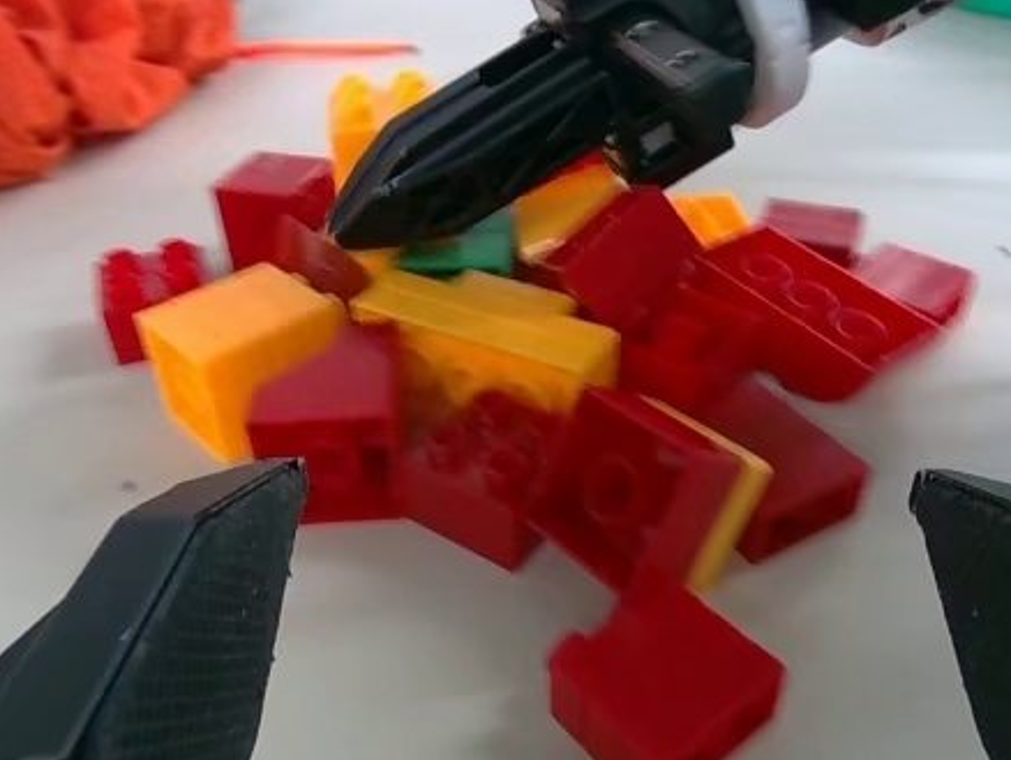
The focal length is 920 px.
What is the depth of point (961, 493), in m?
0.095
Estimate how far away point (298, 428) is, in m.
0.192
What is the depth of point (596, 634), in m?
0.162
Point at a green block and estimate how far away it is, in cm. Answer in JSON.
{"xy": [488, 246], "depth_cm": 22.9}
